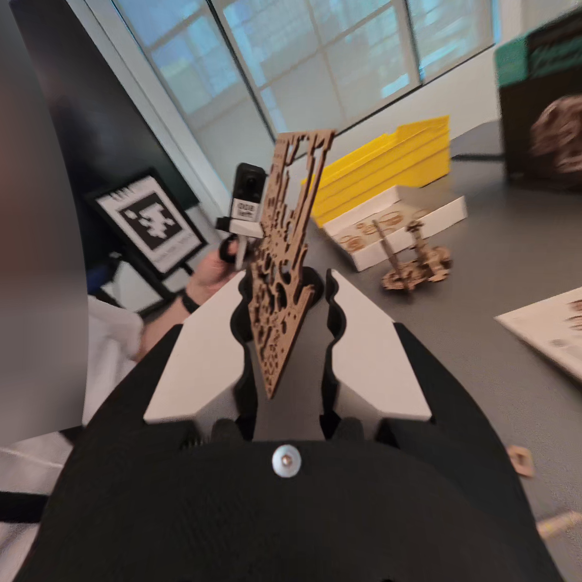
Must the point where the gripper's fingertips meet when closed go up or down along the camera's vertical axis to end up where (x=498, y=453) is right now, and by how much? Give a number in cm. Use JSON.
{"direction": "down", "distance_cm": 5.0}

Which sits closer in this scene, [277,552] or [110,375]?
[277,552]

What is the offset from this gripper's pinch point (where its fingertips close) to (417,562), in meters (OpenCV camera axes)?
(0.021, 0.056, -0.115)

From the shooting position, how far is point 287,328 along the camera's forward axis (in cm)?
17.1

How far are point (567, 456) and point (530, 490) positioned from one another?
0.03 metres

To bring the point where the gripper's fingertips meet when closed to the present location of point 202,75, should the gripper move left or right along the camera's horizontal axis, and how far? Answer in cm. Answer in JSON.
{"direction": "left", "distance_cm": 83.9}

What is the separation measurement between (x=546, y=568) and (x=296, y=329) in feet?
0.41

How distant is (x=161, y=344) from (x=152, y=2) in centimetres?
334.1

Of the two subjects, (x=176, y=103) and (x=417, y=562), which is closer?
(x=417, y=562)

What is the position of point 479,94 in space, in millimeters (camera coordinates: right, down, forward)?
(1888, -1970, 2448)

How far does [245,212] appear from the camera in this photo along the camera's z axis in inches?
15.09

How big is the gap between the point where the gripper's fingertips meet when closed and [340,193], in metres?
0.40

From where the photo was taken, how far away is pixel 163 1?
2.06m

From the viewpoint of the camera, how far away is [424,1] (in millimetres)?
2169

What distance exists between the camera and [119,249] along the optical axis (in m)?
1.50

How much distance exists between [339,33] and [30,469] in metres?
3.29

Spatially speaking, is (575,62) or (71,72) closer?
(575,62)

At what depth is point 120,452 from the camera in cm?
5.5

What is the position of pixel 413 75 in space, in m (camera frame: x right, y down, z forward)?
(1.204, -2.127, 2.405)

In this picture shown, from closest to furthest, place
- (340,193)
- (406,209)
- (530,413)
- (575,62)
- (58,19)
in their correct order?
(530,413), (575,62), (406,209), (340,193), (58,19)

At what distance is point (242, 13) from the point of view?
2.13m

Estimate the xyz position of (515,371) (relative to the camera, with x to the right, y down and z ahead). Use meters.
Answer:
(0.162, 0.058, 0.176)

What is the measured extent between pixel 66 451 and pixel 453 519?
31.2cm

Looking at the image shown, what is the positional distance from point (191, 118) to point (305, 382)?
3.04 meters

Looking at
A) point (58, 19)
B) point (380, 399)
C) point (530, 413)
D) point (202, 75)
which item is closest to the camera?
point (380, 399)

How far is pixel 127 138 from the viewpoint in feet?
3.96

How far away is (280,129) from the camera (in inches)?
100.18
